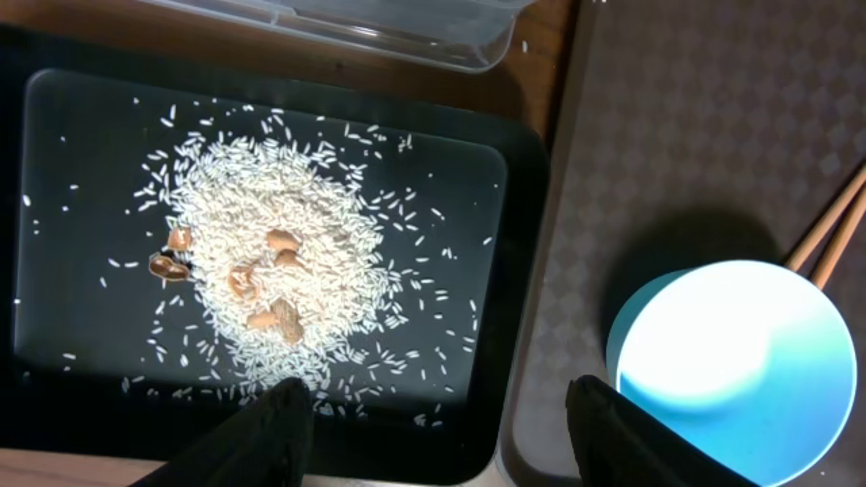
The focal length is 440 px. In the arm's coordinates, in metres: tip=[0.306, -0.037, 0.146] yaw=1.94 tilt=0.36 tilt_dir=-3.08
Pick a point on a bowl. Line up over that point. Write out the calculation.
Bowl: at (732, 360)
Going straight down, the gripper lands at: (403, 274)
Error right in the image ~ 0.195 m
Error up in the image ~ -0.052 m
Image right, in the arm's axes = (cos(yaw), sin(yaw)) = (cos(1.94), sin(1.94)) = (-0.361, 0.933)
Image up, in the arm's axes = (-sin(yaw), cos(yaw)) = (-0.933, -0.361)
Move = error right * image right + error up * image up = 0.195 * (-0.361, 0.933) + (-0.052) * (-0.933, -0.361) = (-0.022, 0.201) m
Target = tip + move = (0.306, -0.037) + (-0.022, 0.201) = (0.284, 0.164) m
Distance to move = sqrt((-0.022)**2 + 0.201**2) = 0.202 m
Lined up to begin with (within 0.02 m)? 0.202 >= 0.02, so no
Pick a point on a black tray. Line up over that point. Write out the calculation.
Black tray: at (73, 414)
Going straight down, the gripper lands at: (403, 274)
Error right in the image ~ -0.171 m
Error up in the image ~ -0.071 m
Image right, in the arm's axes = (cos(yaw), sin(yaw)) = (cos(1.94), sin(1.94)) = (-0.361, 0.933)
Image up, in the arm's axes = (-sin(yaw), cos(yaw)) = (-0.933, -0.361)
Move = error right * image right + error up * image up = -0.171 * (-0.361, 0.933) + (-0.071) * (-0.933, -0.361) = (0.128, -0.134) m
Target = tip + move = (0.306, -0.037) + (0.128, -0.134) = (0.434, -0.171) m
Distance to move = sqrt(0.128**2 + (-0.134)**2) = 0.185 m
Lined up to begin with (within 0.02 m)? 0.185 >= 0.02, so no
